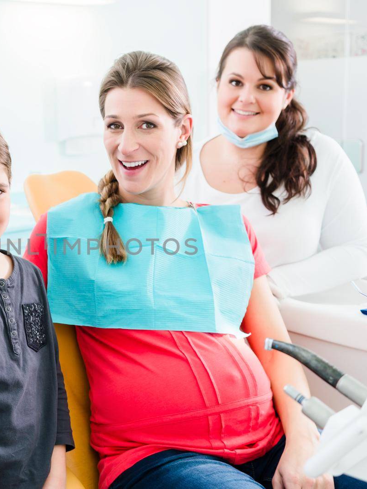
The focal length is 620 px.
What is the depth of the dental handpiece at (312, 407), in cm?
71.8
